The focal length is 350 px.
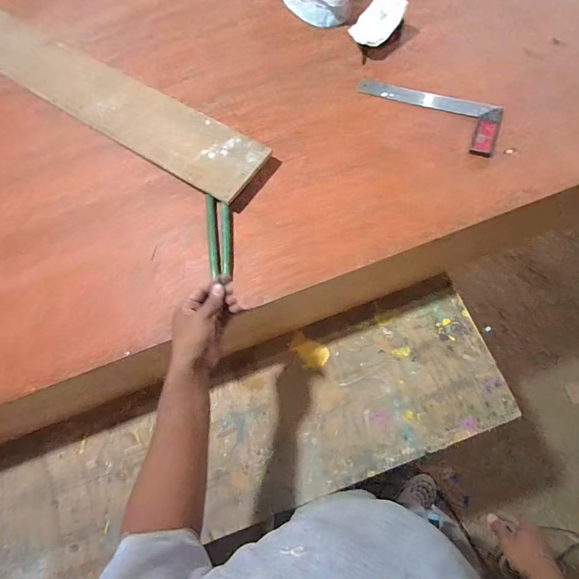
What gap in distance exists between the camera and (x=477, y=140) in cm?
70.9

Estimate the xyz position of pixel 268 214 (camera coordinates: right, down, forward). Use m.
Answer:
(-0.037, -0.141, 0.725)

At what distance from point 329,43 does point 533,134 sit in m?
0.501

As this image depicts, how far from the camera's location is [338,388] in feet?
2.488

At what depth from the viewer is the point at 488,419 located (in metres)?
0.686

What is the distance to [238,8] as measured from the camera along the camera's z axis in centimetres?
102.4

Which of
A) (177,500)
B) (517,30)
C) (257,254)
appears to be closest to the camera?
(177,500)

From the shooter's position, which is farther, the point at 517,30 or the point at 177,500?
the point at 517,30

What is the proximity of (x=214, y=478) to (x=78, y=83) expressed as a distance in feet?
3.066

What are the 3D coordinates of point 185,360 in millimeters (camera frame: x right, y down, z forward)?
(-145, 106, 512)

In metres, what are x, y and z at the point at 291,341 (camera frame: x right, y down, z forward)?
(0.010, 0.129, 0.825)

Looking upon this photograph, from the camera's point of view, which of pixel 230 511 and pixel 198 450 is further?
pixel 230 511

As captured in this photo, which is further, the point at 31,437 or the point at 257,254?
the point at 31,437

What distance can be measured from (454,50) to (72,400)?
1.195 meters

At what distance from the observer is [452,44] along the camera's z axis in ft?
2.719

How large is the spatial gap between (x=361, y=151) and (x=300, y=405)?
0.554m

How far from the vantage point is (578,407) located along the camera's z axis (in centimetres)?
140.9

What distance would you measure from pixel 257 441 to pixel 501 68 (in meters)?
0.970

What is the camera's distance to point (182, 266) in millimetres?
703

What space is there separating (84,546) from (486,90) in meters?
1.287

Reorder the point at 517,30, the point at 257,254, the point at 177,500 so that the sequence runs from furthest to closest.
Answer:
the point at 517,30 → the point at 257,254 → the point at 177,500

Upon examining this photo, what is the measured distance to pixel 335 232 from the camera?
0.689 meters

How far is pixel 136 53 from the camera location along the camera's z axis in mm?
977
